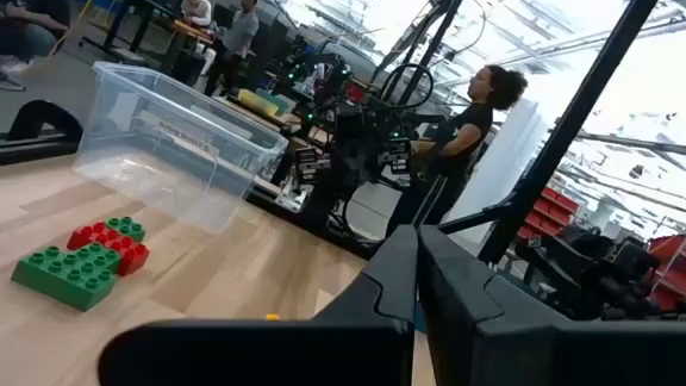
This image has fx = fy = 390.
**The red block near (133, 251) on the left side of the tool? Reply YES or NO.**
YES.

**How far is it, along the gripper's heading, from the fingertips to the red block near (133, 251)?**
244 mm.

